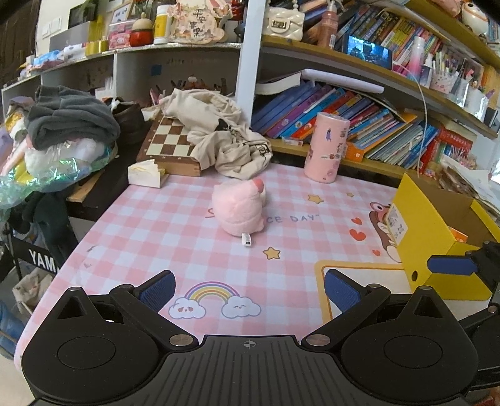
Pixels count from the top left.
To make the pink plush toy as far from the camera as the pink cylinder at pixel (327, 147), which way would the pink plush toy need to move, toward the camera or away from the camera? away from the camera
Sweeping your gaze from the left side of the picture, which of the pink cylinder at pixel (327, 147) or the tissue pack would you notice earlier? the tissue pack
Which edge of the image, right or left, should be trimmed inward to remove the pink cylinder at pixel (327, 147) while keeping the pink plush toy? right
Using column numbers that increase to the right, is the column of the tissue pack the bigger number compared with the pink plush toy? no
